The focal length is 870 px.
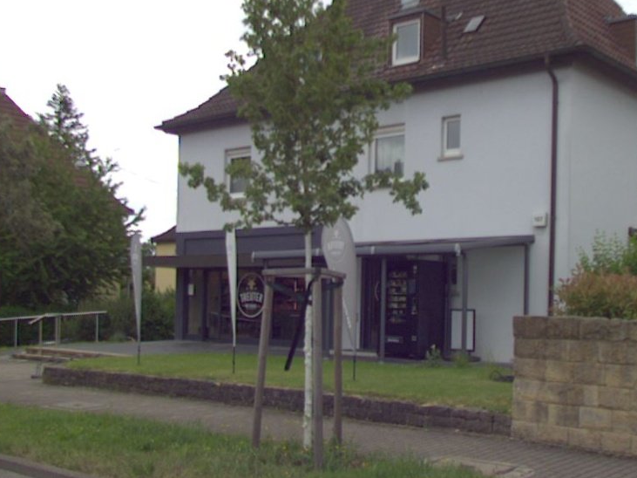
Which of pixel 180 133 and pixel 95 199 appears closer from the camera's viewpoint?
pixel 180 133

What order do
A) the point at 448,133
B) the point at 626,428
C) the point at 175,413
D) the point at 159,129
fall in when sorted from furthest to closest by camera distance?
the point at 159,129, the point at 448,133, the point at 175,413, the point at 626,428

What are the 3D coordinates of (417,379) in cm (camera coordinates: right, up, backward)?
(154, -211, -1332)

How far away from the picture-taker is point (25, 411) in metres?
11.9

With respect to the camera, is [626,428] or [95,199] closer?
[626,428]

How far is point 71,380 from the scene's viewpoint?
15397 millimetres

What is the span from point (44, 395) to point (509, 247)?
32.5 feet

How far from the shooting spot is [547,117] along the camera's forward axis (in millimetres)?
18321

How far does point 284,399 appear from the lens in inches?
469

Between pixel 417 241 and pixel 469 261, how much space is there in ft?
4.82

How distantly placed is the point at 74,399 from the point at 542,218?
997 centimetres

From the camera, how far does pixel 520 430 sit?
31.0ft

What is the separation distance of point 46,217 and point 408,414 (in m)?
6.18

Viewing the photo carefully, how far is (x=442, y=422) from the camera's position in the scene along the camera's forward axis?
10.1 meters

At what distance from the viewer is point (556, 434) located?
9.12 m

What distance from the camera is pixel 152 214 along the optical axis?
3921 centimetres

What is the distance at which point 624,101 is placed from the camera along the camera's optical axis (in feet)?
65.7

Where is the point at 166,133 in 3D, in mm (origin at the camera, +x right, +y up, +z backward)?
(-4590, 3080, -26451)

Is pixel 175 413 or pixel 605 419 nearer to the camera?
pixel 605 419

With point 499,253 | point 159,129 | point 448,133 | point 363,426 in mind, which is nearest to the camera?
point 363,426

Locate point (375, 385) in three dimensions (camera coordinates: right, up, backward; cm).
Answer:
(79, -198, -1190)

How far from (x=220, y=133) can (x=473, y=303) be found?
9707 mm

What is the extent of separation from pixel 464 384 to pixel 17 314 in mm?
28115
